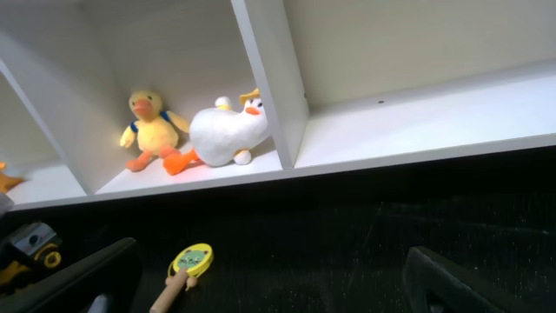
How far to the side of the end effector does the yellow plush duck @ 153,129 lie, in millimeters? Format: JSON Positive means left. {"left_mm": 206}
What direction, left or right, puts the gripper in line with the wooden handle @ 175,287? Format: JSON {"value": "left"}
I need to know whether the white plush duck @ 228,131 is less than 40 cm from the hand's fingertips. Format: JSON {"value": true}
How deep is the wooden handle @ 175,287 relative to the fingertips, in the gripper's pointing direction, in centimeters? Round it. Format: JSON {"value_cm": 13}
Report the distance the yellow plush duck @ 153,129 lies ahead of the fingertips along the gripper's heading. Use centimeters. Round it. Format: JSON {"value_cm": 35}
